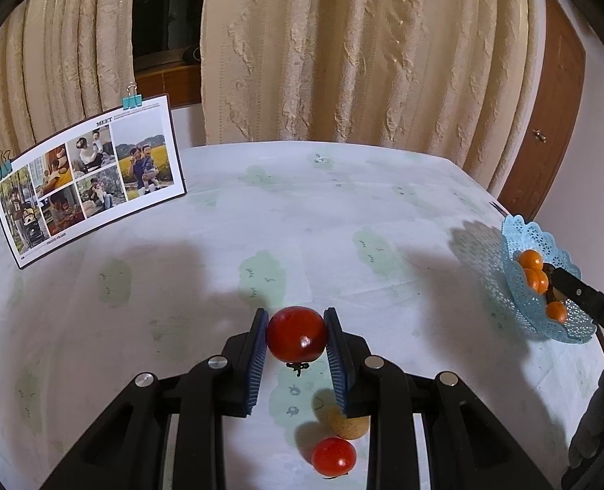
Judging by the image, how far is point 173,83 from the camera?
1.578 ft

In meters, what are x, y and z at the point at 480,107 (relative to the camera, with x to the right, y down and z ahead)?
(0.627, -0.485, 0.597)

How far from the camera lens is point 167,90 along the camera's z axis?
1.596ft

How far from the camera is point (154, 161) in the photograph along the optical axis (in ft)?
0.870

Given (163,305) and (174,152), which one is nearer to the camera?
(163,305)

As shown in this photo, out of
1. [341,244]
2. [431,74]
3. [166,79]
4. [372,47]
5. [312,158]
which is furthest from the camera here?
[431,74]

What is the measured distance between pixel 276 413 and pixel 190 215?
235mm

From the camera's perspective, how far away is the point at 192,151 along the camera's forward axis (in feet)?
1.160

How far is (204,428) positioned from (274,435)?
0.111 meters

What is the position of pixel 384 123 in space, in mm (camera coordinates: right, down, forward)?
(233, -341, 609)

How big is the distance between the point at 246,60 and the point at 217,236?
48.2 cm

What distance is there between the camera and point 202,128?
60.1 centimetres

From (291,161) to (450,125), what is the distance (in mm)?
679

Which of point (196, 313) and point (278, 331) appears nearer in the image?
point (278, 331)

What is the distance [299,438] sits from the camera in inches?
4.89

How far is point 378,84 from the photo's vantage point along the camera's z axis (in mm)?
559

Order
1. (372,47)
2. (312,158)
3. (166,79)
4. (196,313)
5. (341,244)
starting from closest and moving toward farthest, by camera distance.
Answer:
(196,313)
(341,244)
(312,158)
(166,79)
(372,47)

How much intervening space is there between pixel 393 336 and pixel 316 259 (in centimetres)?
10.4

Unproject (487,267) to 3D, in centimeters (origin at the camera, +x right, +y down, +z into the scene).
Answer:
(24.2, 2.8, 25.6)

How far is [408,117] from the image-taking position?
69.9cm

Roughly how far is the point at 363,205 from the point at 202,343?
252 mm

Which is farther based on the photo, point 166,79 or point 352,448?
point 166,79

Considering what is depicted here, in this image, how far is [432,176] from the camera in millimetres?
431
